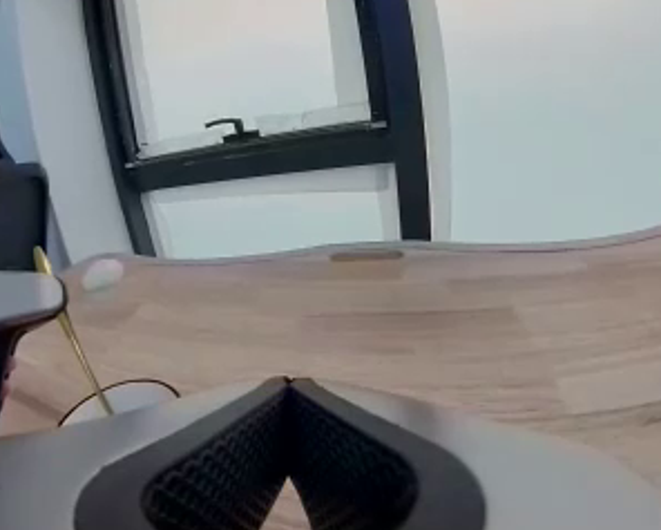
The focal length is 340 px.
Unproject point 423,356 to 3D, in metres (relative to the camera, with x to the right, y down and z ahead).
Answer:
(0.086, 0.086, 0.313)

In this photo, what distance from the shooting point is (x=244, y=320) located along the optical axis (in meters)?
0.409

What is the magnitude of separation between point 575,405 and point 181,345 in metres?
0.381

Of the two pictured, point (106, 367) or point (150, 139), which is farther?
point (150, 139)

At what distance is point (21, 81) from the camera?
574mm

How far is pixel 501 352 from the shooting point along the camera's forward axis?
297mm

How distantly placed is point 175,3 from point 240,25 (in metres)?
0.234

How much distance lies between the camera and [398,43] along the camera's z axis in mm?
614

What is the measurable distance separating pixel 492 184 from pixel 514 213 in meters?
0.099

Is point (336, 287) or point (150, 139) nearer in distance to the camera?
point (336, 287)

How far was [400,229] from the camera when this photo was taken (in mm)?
794

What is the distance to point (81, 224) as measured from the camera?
798 millimetres

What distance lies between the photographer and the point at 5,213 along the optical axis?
54.5 centimetres

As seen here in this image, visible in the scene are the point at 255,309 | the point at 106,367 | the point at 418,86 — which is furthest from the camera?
the point at 418,86

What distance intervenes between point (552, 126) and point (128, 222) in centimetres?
123.1

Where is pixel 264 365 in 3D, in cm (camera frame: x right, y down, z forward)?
(-6.4, 10.1, 33.0)

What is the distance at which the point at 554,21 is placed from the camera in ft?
1.933
